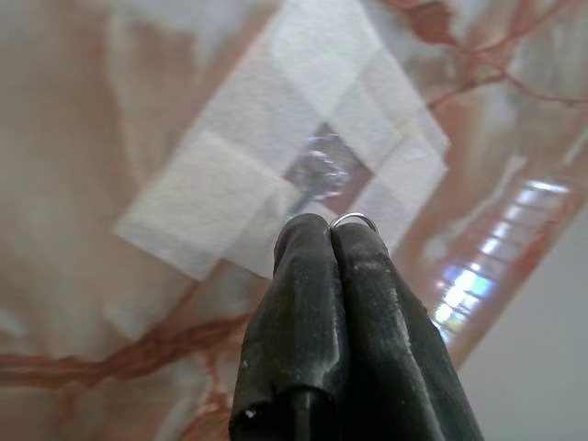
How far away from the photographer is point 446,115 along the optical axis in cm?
15.0

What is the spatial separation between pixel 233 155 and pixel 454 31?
0.10 meters

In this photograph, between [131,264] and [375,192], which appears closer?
[131,264]

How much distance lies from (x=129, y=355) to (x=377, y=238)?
0.301 feet

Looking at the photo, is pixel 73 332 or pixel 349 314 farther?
pixel 73 332

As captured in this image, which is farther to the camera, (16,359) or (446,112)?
(446,112)

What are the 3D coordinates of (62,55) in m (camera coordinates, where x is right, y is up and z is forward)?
(-0.054, 0.037, 0.086)

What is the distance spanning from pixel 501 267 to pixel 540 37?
125 mm

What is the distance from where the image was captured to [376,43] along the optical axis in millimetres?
122

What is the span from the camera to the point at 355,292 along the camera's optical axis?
0.208 ft

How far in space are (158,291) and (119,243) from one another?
0.070 feet

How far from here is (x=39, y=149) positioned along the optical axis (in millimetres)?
91

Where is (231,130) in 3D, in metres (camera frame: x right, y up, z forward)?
(-0.018, 0.025, 0.111)

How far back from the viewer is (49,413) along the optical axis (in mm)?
118

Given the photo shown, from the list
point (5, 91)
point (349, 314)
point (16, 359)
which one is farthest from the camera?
point (16, 359)

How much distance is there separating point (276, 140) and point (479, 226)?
13.0 centimetres

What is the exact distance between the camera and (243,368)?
61mm

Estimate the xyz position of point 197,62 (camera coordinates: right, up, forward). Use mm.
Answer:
(-26, 41, 100)

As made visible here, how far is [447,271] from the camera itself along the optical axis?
0.635 ft

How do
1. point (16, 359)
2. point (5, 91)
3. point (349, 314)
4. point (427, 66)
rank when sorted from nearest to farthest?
point (349, 314)
point (5, 91)
point (16, 359)
point (427, 66)

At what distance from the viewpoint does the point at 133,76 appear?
0.10 metres

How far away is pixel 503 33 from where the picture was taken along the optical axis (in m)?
0.15

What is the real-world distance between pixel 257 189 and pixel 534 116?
149mm
